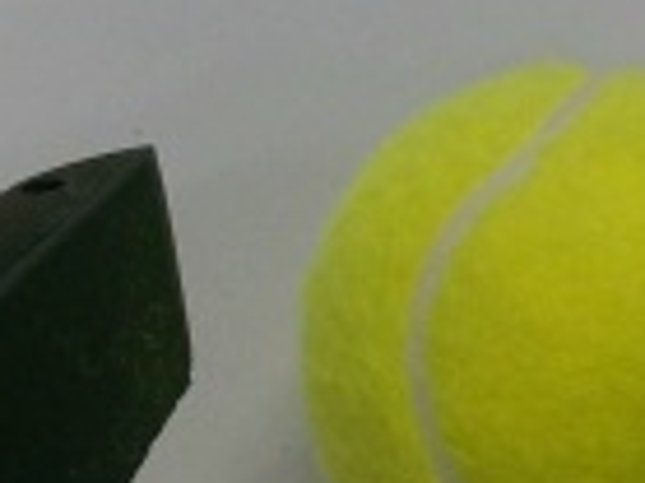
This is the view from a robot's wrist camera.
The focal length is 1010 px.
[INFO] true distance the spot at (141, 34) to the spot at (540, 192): 9.9cm
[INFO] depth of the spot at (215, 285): 15.6cm
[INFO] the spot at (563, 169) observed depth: 9.4cm
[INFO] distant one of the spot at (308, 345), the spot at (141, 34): the spot at (141, 34)
